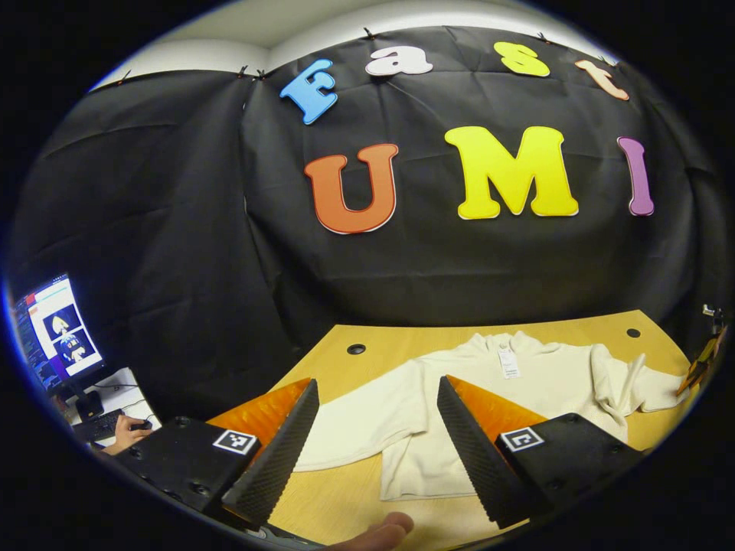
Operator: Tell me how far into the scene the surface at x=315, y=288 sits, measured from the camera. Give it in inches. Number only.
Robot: 32.0
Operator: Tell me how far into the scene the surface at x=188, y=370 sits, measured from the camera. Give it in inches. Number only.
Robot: 26.6
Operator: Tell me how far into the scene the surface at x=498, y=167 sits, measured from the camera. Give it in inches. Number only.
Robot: 19.7
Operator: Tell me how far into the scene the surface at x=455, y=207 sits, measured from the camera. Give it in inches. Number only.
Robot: 22.8
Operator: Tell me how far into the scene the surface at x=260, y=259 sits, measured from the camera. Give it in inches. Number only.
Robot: 33.0
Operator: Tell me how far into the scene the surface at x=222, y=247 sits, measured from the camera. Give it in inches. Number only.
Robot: 29.5
